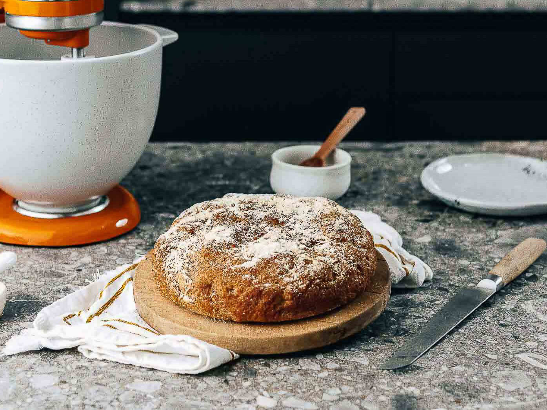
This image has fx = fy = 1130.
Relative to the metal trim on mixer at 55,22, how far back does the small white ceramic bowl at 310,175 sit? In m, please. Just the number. 0.21
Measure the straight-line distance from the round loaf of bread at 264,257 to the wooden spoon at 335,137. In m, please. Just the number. 0.41
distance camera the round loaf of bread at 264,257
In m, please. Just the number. 1.12
